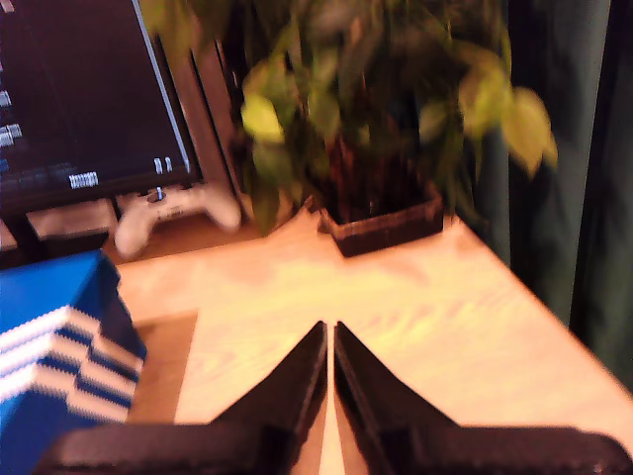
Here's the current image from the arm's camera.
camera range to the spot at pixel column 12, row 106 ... 16.2 inches.
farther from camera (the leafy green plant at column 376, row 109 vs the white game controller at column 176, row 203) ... The white game controller.
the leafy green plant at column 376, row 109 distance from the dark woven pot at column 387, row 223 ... 4.6 inches.
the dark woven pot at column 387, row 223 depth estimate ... 18.6 inches.
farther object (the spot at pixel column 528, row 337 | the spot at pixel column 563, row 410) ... The spot at pixel column 528, row 337.
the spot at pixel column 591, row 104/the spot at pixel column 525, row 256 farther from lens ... The spot at pixel column 525, row 256.
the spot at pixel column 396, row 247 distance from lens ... 19.5 inches.
